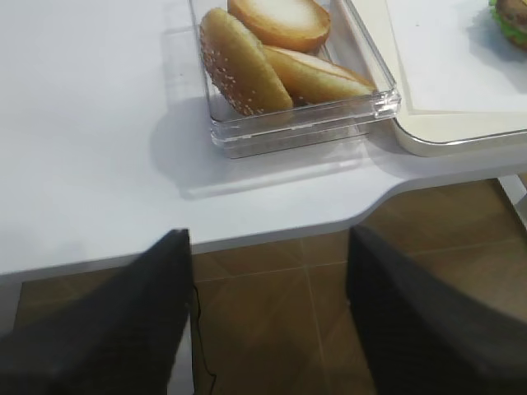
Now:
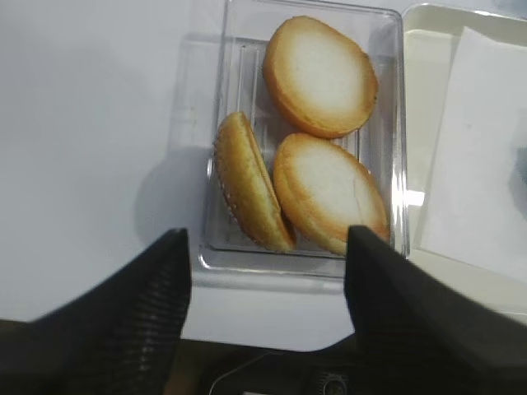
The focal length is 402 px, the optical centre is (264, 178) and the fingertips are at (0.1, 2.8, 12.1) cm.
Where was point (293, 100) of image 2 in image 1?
[258, 19]
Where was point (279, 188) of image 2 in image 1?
[271, 59]
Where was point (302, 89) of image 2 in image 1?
[264, 13]
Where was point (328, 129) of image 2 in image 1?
[295, 36]
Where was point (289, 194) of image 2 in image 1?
[283, 59]
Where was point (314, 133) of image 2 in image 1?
[285, 43]
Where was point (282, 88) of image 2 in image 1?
[246, 13]
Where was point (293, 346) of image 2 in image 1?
[331, 218]
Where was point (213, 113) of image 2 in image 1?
[200, 73]
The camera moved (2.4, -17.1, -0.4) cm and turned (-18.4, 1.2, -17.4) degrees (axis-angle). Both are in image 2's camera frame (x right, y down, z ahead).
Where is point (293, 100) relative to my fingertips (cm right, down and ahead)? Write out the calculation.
Same point in image 1: (258, 19)
Lens distortion: small
With the camera's turn undone = (258, 19) rotated by (18.4, -1.2, 17.4) degrees = (328, -151)
Parallax in y = -151 - 100 = -251 px
Pixels from centre = -151 - 178 = -329 px
Depth = (focal length × move down - pixels from centre × move ahead) / parallax = (402 × (-17.1) - (-329) × (-0.4)) / (-251) = (-6874.2 - 131.6) / (-251) = -7005.8 / (-251) = 27.9 cm
Right of the camera = (x - centre x) × depth / focal length = (293 - 264) × 27.9 / 402 = 2.0 cm
Down from the camera = (y - centre y) × depth / focal length = (100 - 178) × 27.9 / 402 = -5.4 cm
Offset = (right, down, depth) - fingertips = (2.0, -5.4, 27.9) - (0.1, 2.8, 12.1) = (1.9, -8.2, 15.8) cm
Between the fingers? no
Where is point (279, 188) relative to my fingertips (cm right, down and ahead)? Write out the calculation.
Same point in image 1: (271, 59)
Lens distortion: small
With the camera's turn undone = (271, 59) rotated by (18.4, -1.2, 17.4) degrees = (326, -92)
Parallax in y = -92 - 188 = -280 px
Pixels from centre = -92 - 178 = -270 px
Depth = (focal length × move down - pixels from centre × move ahead) / parallax = (402 × (-17.1) - (-270) × (-0.4)) / (-280) = (-6874.2 - 108) / (-280) = -6982.2 / (-280) = 24.9 cm
Right of the camera = (x - centre x) × depth / focal length = (279 - 264) × 24.9 / 402 = 0.9 cm
Down from the camera = (y - centre y) × depth / focal length = (188 - 178) × 24.9 / 402 = 0.6 cm
Offset = (right, down, depth) - fingertips = (0.9, 0.6, 24.9) - (0.1, 2.8, 12.1) = (0.8, -2.2, 12.8) cm
Between the fingers? no
